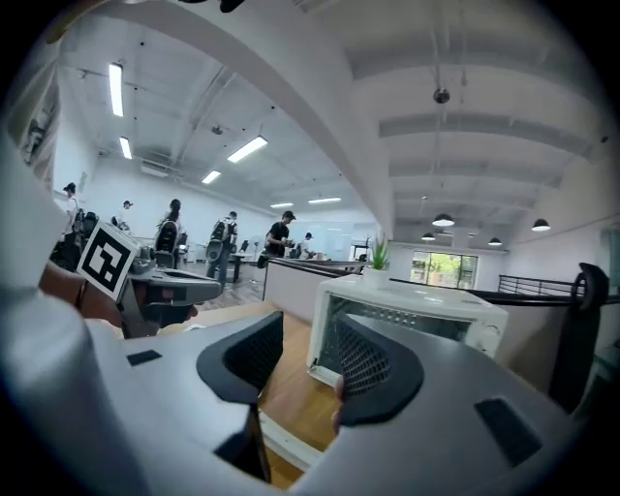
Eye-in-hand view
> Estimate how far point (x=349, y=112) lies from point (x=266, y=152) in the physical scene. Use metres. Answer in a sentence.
The distance is about 2.74 meters.
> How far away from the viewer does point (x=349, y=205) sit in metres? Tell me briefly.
Looks like 5.11 meters.
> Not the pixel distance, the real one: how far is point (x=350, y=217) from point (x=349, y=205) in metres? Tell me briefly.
Best guess: 0.44 meters.
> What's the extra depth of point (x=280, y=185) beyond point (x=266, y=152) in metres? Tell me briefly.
Estimated 1.83 meters.
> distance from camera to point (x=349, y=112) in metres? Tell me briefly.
1.38 meters.
